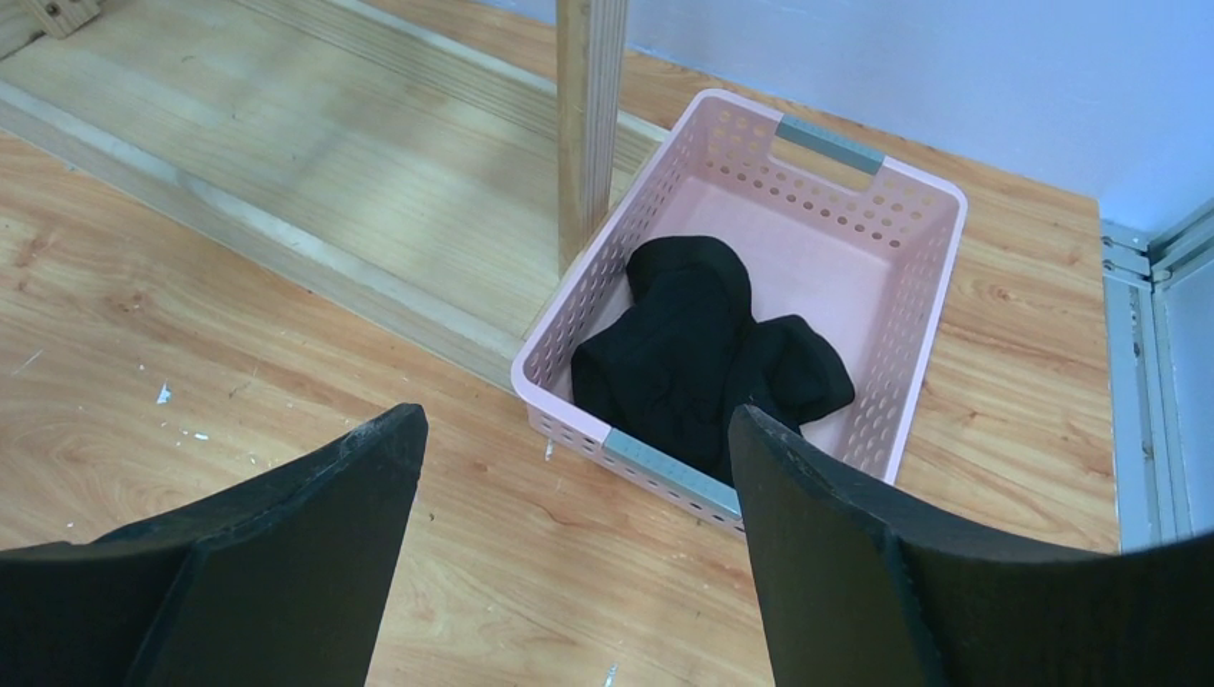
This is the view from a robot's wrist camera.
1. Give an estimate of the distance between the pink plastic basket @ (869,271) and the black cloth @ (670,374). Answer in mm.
Measured in 3D, the distance from the pink plastic basket @ (869,271) to the black cloth @ (670,374) is 224 mm.
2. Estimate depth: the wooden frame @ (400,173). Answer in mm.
The camera sees the wooden frame @ (400,173) at a depth of 500 mm.
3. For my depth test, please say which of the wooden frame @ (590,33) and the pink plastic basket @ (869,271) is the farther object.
Between the pink plastic basket @ (869,271) and the wooden frame @ (590,33), the one that lies farther from the camera is the pink plastic basket.
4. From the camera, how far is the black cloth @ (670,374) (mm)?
The camera's distance to the black cloth @ (670,374) comes out to 378 mm.
